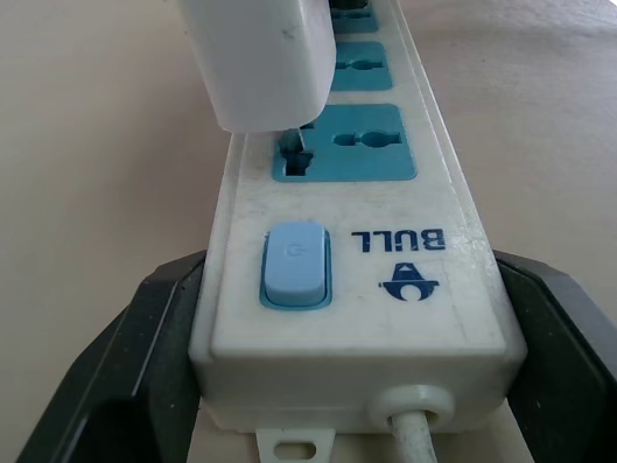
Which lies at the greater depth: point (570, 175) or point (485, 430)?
Point (570, 175).
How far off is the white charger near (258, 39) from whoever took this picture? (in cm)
8.0 centimetres.
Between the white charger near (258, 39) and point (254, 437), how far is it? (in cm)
8.0 centimetres.
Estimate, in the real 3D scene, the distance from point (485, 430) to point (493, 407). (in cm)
1.8 centimetres.
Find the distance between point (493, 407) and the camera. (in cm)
8.6 centimetres.
